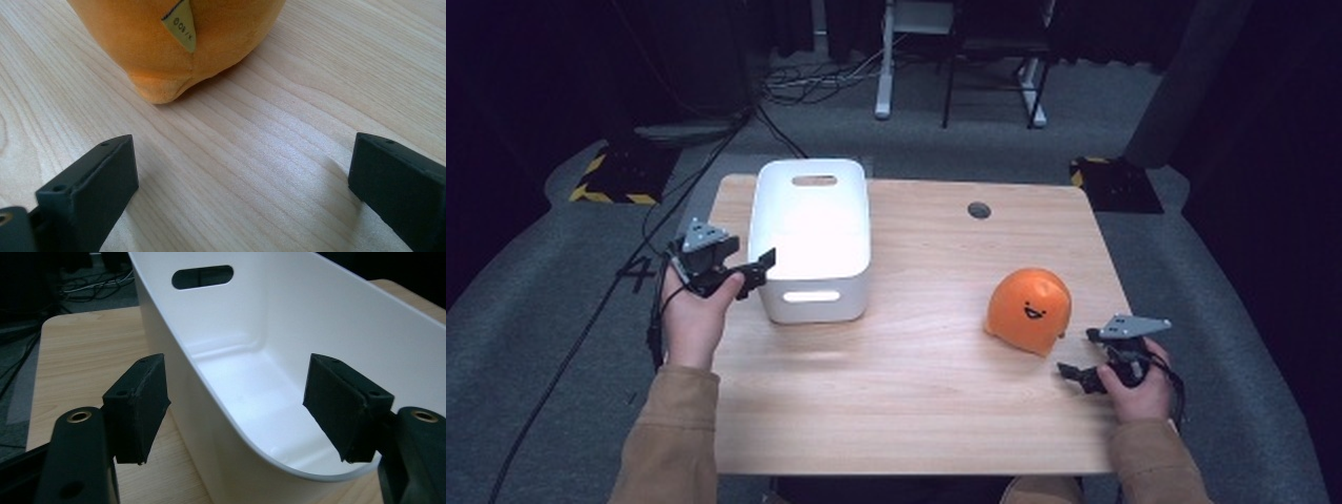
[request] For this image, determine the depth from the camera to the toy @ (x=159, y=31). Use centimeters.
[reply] I'd estimate 7.3 cm.
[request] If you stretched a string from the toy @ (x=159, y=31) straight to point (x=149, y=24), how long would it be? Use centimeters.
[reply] 0.4 cm or so.
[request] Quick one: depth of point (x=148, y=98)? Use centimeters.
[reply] About 10.4 cm from the camera.
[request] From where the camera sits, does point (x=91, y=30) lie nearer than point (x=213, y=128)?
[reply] yes
